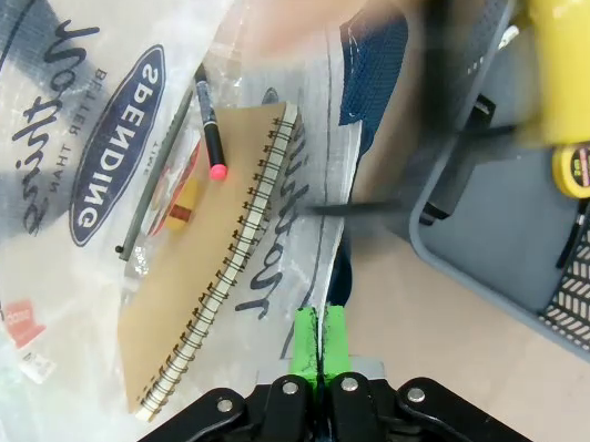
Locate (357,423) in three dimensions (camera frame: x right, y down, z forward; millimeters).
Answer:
(15, 47, 84)

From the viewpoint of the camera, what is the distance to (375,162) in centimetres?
34.3

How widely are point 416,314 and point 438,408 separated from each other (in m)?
0.289

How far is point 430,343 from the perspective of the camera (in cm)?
36.4

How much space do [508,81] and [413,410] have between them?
38.0cm

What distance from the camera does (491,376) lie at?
0.374 metres

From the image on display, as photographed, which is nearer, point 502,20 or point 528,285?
point 502,20

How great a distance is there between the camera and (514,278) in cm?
36.7

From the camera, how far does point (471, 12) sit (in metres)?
0.349

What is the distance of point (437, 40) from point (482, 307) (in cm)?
26.7

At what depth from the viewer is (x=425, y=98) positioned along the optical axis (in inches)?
13.60

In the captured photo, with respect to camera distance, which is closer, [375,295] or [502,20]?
[502,20]

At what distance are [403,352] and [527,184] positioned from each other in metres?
0.214

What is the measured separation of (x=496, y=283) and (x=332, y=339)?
0.307 meters

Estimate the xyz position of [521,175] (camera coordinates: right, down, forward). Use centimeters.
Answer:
(23.3, -4.7, 36.4)

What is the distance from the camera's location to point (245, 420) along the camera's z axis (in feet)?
0.297

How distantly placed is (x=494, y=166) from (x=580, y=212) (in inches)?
5.12

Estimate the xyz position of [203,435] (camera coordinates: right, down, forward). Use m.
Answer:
(-0.021, 0.050, 0.082)

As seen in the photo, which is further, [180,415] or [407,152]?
[407,152]

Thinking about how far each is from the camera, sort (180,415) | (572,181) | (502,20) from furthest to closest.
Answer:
(572,181) → (502,20) → (180,415)

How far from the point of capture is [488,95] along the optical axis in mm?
351

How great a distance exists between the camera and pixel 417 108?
34.5 centimetres

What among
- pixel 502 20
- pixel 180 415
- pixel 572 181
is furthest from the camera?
pixel 572 181
